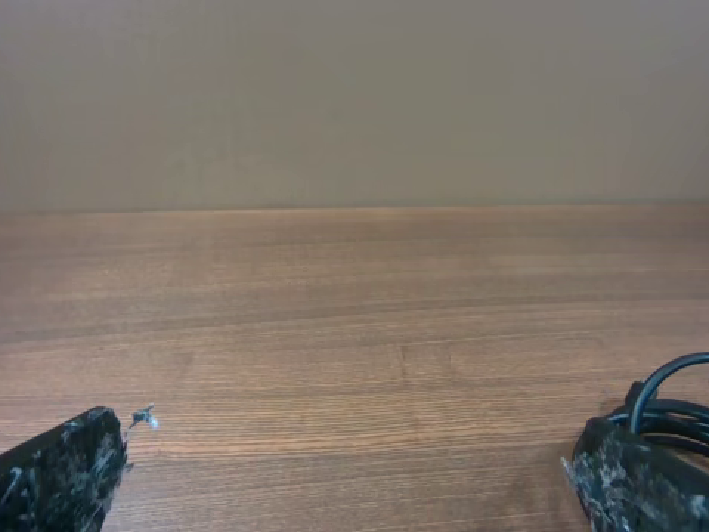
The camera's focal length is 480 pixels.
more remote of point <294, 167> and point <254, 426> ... point <294, 167>
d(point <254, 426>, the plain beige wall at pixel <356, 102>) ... 40.0 centimeters
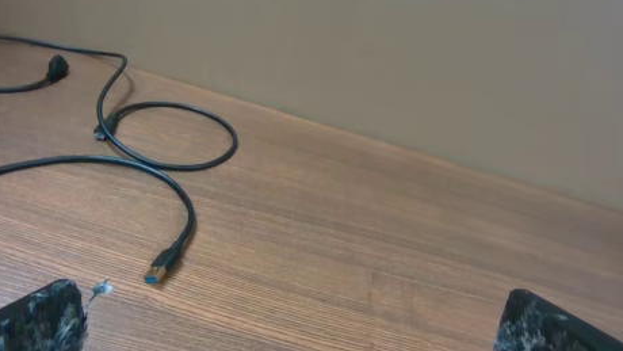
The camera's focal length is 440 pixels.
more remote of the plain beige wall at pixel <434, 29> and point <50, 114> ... the plain beige wall at pixel <434, 29>
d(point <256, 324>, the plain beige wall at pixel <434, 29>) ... 43.2 centimeters
